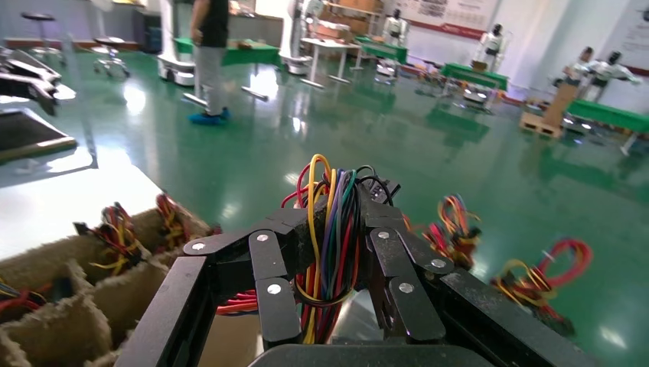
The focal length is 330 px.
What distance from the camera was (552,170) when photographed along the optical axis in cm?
360.1

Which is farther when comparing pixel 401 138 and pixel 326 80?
pixel 326 80

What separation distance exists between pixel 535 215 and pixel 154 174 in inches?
118.49

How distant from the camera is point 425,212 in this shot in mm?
2574

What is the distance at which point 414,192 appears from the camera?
111.31 inches

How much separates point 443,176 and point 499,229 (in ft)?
2.62

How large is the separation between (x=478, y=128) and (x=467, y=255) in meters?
4.59

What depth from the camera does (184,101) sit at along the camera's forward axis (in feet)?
12.30

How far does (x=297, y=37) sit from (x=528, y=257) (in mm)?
4827

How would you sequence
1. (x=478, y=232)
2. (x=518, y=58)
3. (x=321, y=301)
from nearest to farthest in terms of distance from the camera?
1. (x=321, y=301)
2. (x=478, y=232)
3. (x=518, y=58)

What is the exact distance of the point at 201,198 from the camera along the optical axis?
222.2cm

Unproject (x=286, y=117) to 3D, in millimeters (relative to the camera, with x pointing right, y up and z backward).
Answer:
(-468, 802, -3842)

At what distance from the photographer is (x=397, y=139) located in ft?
12.46

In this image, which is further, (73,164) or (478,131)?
(478,131)

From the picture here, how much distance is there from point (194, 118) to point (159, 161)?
866mm

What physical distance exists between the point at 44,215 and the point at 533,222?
3.00m

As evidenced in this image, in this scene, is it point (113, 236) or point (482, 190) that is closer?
point (113, 236)

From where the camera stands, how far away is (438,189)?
9.631 ft

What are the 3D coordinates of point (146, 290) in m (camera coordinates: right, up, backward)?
(-0.293, -0.169, -0.537)

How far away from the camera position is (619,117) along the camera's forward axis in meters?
4.64

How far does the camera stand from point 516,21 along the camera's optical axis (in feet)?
18.62

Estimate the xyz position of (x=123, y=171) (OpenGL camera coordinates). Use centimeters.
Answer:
(-70.6, 5.3, -115.0)

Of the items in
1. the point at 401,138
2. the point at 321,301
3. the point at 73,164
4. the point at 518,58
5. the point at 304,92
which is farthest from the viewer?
the point at 518,58
